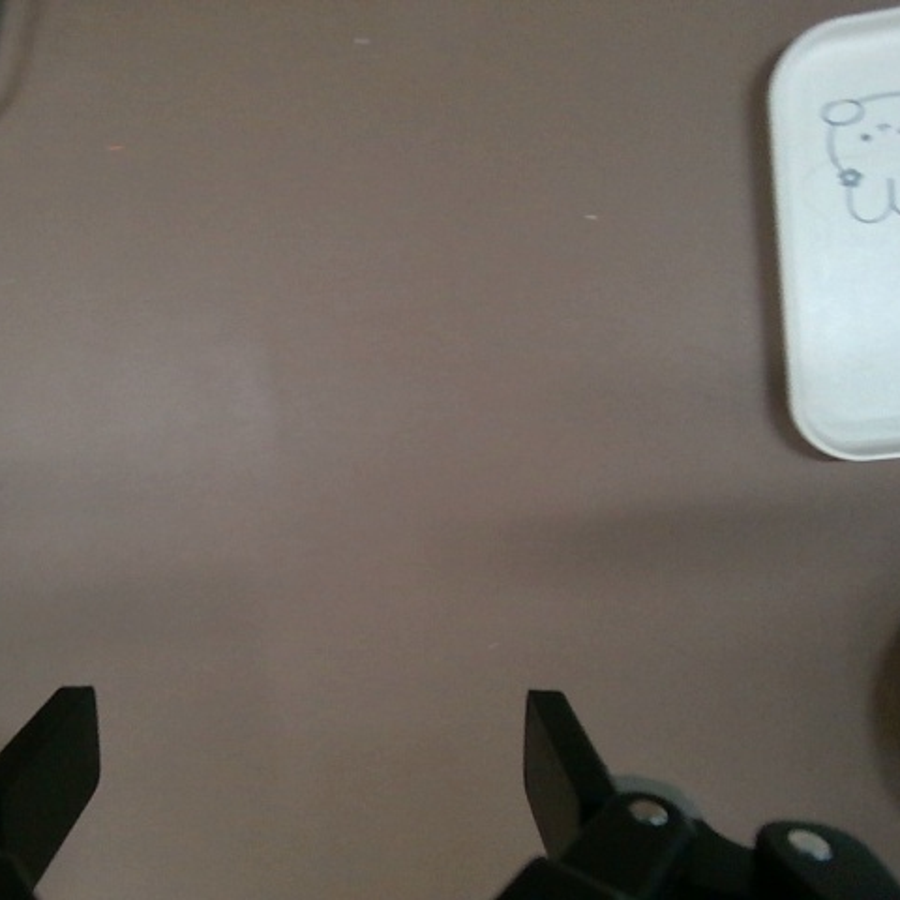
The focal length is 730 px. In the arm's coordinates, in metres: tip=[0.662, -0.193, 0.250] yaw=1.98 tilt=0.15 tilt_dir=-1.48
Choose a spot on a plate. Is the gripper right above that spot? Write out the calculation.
Plate: at (861, 85)
Spot straight below the gripper: (402, 546)
Offset right in the picture ≈ 0.237 m
Offset up in the picture ≈ 0.237 m
Picture right, in the arm's axes = (cos(yaw), sin(yaw)) = (cos(1.98), sin(1.98)) = (-0.398, 0.917)
Picture up, in the arm's axes = (-sin(yaw), cos(yaw)) = (-0.917, -0.398)
Move = offset right * picture right + offset up * picture up = 0.237 * (-0.398, 0.917) + 0.237 * (-0.917, -0.398) = (-0.312, 0.123) m
Target = tip + move = (0.662, -0.193) + (-0.312, 0.123) = (0.350, -0.070) m
Length of the move = sqrt((-0.312)^2 + 0.123^2) = 0.335 m
Lined up (within 0.02 m)? 0.335 >= 0.02, so no
